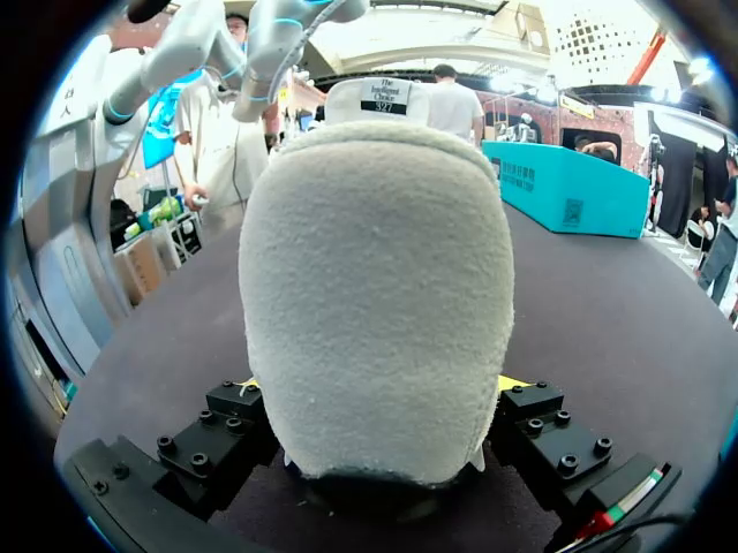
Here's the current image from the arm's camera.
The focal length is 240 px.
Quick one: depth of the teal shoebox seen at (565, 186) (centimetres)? 27.6 centimetres.
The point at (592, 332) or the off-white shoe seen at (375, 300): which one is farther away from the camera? The point at (592, 332).
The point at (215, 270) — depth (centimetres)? 29.0 centimetres.
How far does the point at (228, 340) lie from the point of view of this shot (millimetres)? 169 millimetres.
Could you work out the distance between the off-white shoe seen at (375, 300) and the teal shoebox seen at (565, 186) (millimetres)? 393 millimetres.
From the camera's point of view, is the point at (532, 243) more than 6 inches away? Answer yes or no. Yes.
